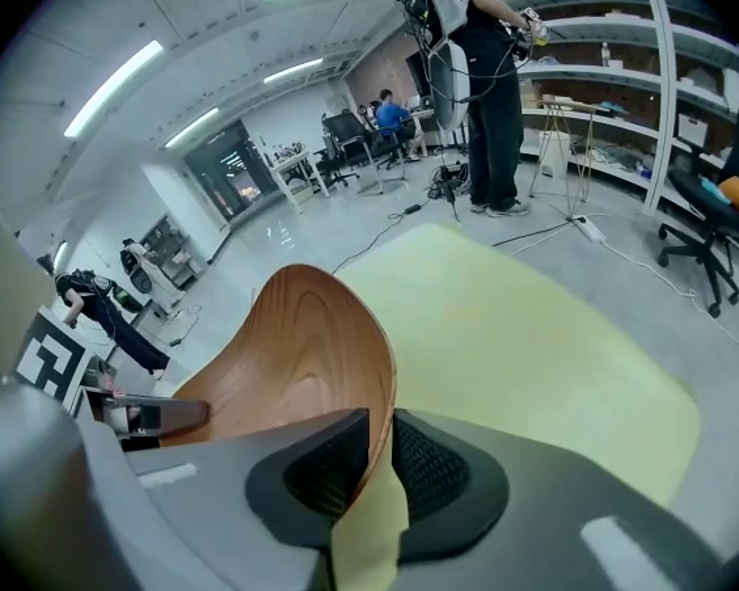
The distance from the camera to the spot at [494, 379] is 14.6 cm.
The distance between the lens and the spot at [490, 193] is 99.2 cm.
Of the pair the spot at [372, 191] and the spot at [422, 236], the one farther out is the spot at [372, 191].
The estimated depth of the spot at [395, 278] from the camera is 28.7 cm.
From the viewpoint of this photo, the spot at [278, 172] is 239.5 cm away.
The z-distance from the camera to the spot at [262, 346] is 18.3 cm.
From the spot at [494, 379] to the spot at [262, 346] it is 22.1 cm.
